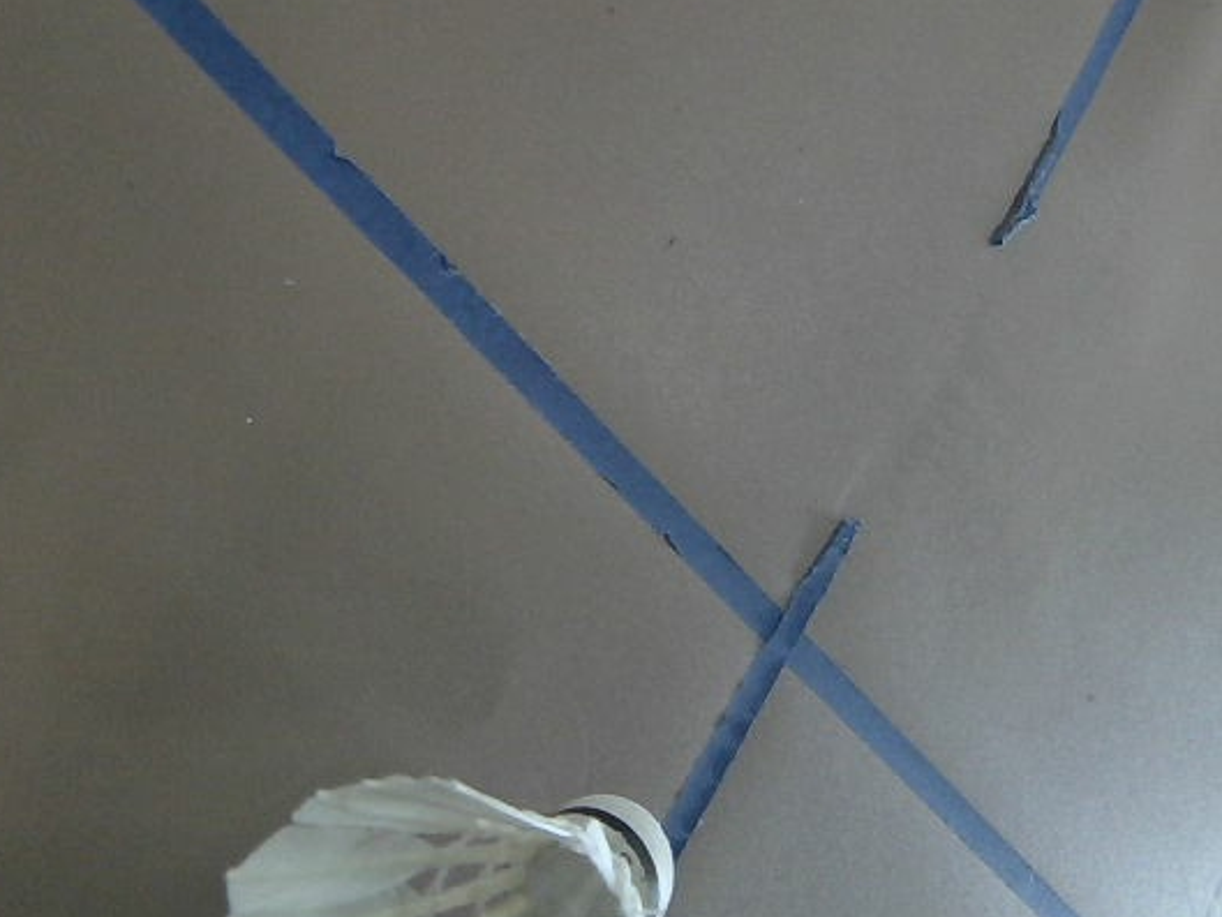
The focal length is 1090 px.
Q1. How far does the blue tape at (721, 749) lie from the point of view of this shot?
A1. 28.7 centimetres.

